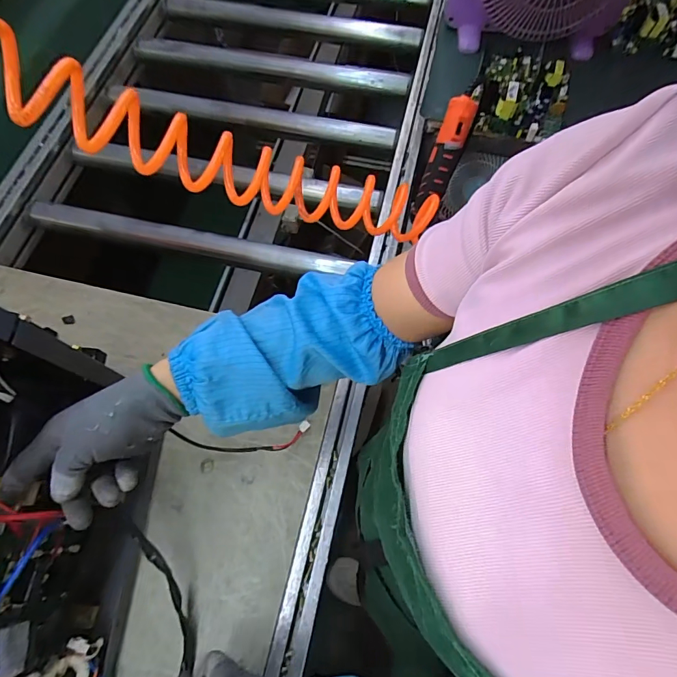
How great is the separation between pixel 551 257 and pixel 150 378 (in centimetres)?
30.8

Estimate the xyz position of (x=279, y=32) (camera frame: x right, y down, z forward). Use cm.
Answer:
(-13.0, -67.7, 91.1)

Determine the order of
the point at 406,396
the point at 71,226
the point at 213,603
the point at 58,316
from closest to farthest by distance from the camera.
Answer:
the point at 406,396 → the point at 213,603 → the point at 58,316 → the point at 71,226

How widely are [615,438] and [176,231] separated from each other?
681 millimetres

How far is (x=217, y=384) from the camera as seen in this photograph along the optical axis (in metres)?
0.346

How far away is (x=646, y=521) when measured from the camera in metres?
0.158

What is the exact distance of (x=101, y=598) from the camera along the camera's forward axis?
47.3cm

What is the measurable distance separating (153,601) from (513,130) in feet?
2.800

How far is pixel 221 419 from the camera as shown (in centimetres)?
35.6

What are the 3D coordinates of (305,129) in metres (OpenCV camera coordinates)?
(-0.062, -0.395, 0.780)

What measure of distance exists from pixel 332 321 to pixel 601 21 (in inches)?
31.90

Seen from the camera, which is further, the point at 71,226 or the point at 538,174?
the point at 71,226

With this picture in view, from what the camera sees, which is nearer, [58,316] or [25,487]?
[25,487]

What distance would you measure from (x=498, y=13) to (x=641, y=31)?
27.7 centimetres

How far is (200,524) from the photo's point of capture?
0.513m

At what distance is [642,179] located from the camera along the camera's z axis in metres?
0.187

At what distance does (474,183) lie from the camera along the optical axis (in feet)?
2.759

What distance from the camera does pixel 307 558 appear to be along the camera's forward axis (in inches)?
19.65

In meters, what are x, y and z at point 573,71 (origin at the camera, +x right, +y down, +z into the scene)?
(0.417, -0.475, 0.733)

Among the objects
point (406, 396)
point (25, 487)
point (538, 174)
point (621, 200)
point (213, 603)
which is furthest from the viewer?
point (213, 603)

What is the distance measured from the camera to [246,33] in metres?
0.938

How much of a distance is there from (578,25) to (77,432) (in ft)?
3.137

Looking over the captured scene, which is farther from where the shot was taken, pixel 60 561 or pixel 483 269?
pixel 60 561
